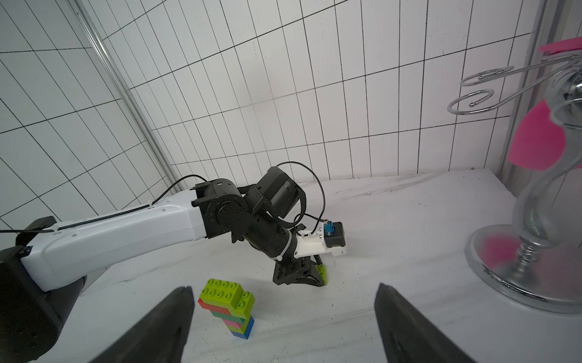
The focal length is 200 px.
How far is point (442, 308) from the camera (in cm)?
33.1
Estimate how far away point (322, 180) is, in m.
0.736
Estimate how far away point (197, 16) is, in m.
0.595
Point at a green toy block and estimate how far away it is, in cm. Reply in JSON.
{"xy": [225, 316], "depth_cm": 34.6}
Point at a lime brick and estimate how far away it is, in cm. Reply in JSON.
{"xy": [221, 292], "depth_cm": 33.2}
